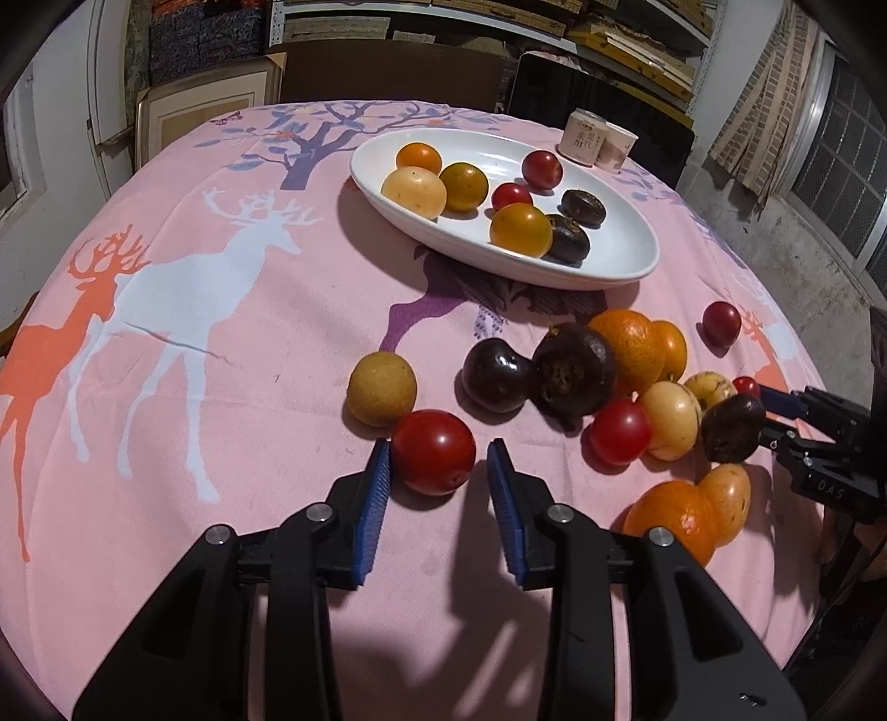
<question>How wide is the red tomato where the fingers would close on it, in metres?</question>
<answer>0.028</answer>
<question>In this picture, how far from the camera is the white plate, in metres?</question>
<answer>0.231</answer>
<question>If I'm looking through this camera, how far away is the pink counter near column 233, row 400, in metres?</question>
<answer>0.125</answer>
